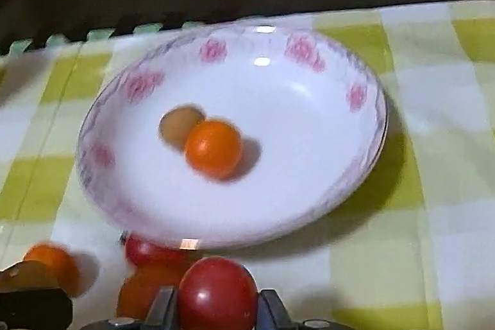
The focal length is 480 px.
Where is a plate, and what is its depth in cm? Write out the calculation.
Pixel: (304, 101)
Endpoints: (76, 164), (386, 108)
Apparent span = √((386 − 76)² + (164 − 108)²) = 315 px
Physical span ≈ 18.1 cm
Depth = focal length × physical span ÷ apparent span = 480 × 18.1 ÷ 315 = 27.6 cm
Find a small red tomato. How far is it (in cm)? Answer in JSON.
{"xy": [218, 289], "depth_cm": 13.8}
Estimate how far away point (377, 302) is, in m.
0.22
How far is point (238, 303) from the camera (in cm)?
13.7
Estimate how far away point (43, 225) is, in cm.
29.7
